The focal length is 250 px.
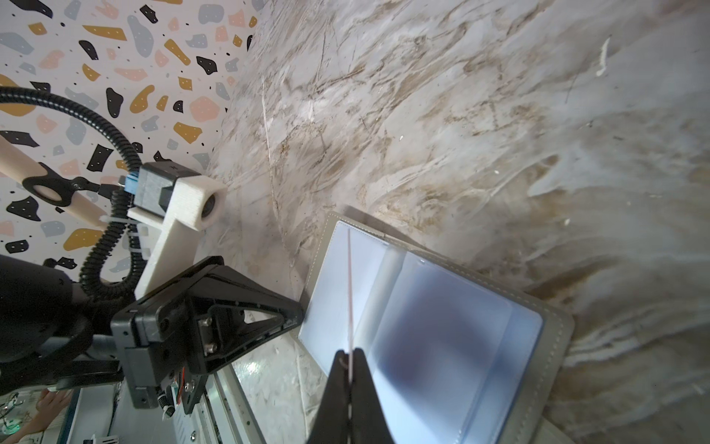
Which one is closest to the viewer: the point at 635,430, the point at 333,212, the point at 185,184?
the point at 635,430

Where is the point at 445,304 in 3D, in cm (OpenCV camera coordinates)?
(5.1, 4.3, 13.4)

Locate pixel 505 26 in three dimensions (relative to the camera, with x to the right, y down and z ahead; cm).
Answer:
(9.7, -11.3, 15.5)

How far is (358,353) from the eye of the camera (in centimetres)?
8.9

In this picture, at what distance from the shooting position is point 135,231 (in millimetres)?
181

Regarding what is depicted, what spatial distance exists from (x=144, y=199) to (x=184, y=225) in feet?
0.091

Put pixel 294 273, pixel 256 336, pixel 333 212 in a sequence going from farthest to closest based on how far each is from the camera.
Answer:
pixel 294 273 → pixel 333 212 → pixel 256 336

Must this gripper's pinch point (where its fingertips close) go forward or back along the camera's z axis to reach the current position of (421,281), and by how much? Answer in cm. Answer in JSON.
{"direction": "forward", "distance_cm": 5.2}

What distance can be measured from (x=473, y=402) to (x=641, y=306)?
75mm

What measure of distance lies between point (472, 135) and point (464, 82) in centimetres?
3.9

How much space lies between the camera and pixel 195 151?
60.2 cm

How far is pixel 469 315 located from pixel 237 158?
42.7 cm

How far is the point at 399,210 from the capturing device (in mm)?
178

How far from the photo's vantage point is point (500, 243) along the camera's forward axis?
130mm

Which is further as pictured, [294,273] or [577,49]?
[294,273]

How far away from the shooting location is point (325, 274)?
0.646 ft

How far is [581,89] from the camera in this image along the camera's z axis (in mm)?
121

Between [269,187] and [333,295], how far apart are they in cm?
19.1

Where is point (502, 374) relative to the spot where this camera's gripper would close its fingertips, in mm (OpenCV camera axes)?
(70, 15, 17)

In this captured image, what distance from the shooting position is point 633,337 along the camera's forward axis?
0.092 m

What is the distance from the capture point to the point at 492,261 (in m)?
0.131

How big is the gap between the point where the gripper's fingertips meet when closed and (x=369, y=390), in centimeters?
2.4

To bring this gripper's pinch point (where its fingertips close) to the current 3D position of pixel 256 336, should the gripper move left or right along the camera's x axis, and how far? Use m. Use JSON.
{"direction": "left", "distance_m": 0.071}

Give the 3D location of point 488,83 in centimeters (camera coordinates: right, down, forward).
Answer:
(8.6, -7.9, 15.4)

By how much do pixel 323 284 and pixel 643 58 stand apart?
0.682 feet

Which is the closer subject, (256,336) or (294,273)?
(256,336)

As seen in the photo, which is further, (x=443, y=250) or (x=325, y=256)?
(x=325, y=256)
